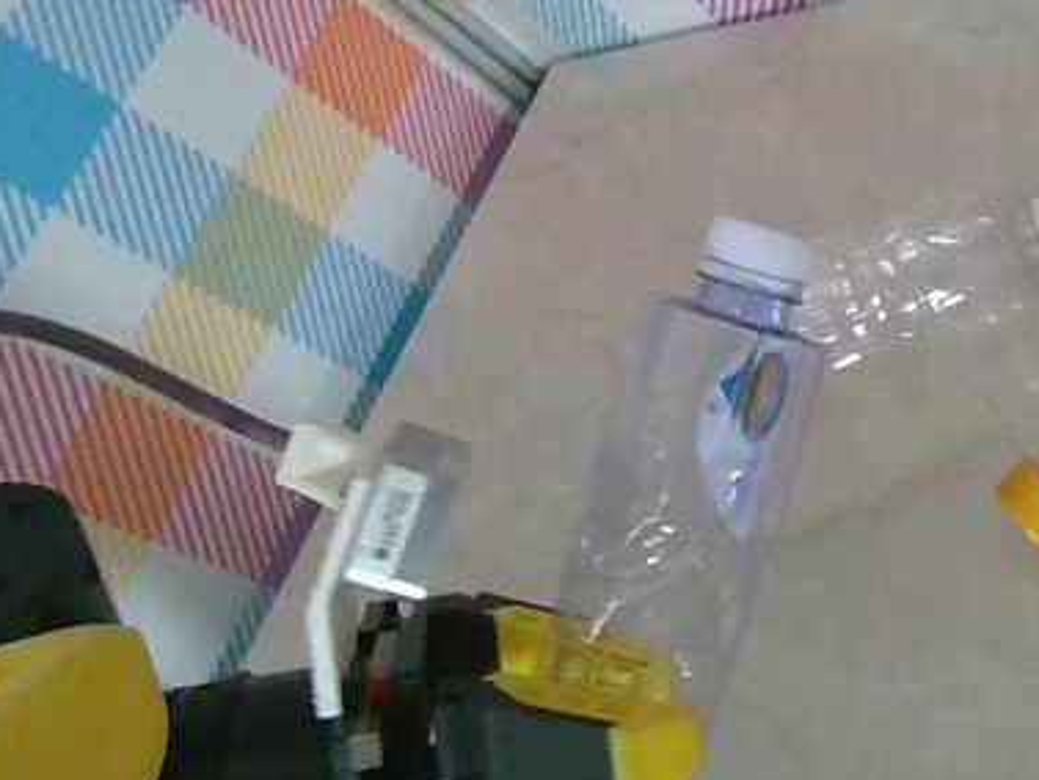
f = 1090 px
Q1. Suppose a robot must pull the slim blue-labelled bottle at pixel x=695, y=469, not push it, so it lines up with the image centre. Which side of the slim blue-labelled bottle at pixel x=695, y=469 should the gripper hold, right or left? Return JSON.
A1. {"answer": "left"}

Q2. Would nudging the camera rightward bring the slim blue-labelled bottle at pixel x=695, y=469 closer to the middle of the view? Return JSON.
A2. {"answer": "yes"}

